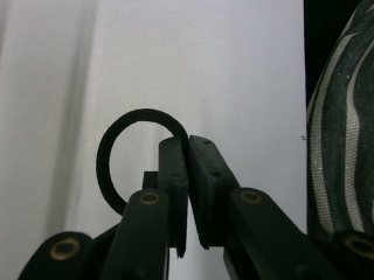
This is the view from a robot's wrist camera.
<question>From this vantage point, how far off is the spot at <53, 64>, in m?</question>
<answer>0.173 meters</answer>
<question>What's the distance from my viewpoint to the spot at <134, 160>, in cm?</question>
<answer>16.3 centimeters</answer>
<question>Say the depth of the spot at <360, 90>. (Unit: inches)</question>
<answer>7.7 inches</answer>
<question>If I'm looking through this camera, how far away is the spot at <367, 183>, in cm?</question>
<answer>18.0 centimeters</answer>
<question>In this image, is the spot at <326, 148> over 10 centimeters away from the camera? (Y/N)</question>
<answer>Y</answer>
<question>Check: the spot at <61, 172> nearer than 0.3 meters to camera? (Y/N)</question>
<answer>Y</answer>
